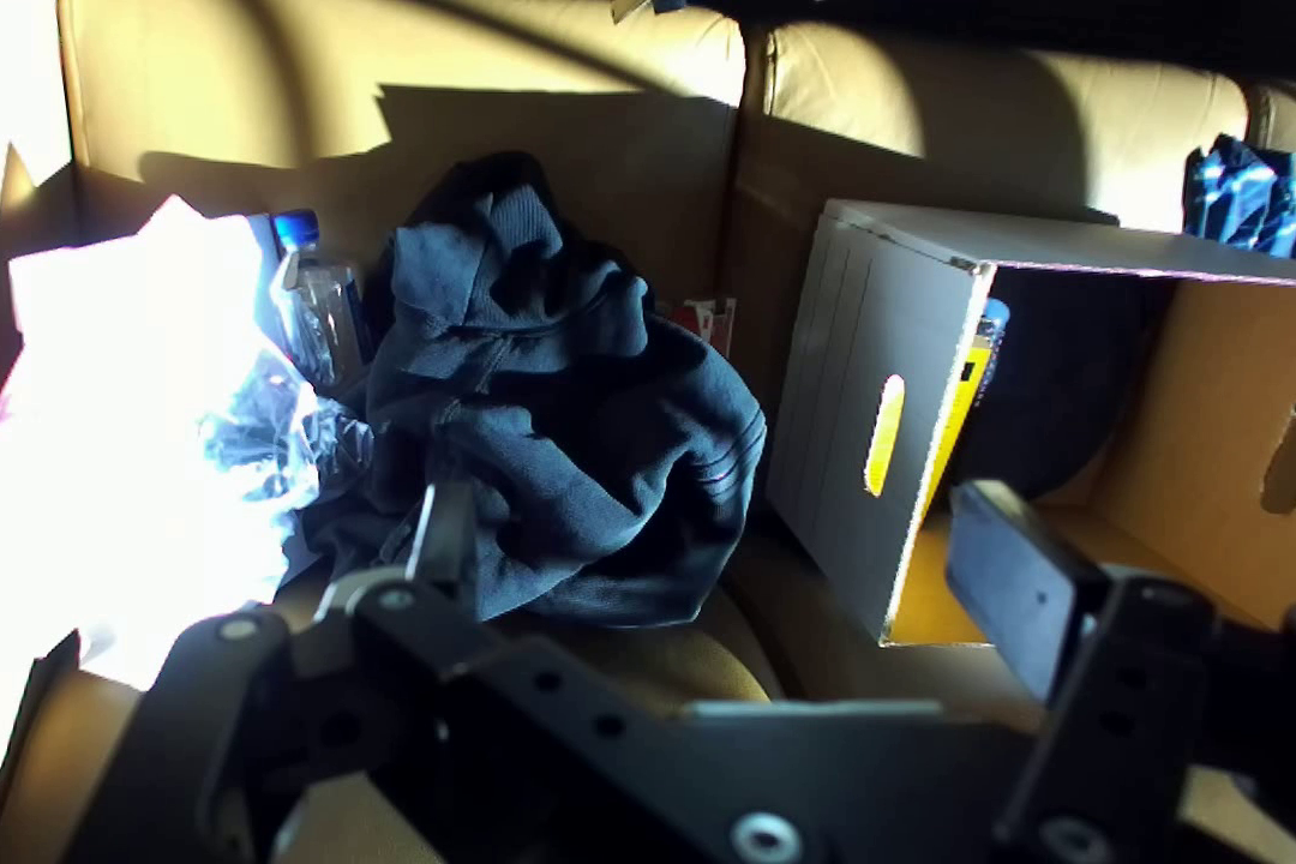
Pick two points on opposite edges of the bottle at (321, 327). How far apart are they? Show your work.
Actual span ≈ 14.7 cm
Edge pixels: (303, 210), (332, 392)
Span in the image = √((332 - 303)² + (392 - 210)²) = 184 px
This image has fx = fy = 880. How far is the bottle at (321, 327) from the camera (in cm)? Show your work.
Depth = focal length × actual span / span in the image = 880 × 14.7 / 184 = 70.3 cm
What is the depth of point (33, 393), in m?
0.547
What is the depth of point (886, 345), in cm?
72.1
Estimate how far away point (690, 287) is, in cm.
88.6
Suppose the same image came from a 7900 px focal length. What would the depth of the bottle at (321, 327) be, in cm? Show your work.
Depth = focal length × actual span / span in the image = 7900 × 14.7 / 184 = 631.1 cm
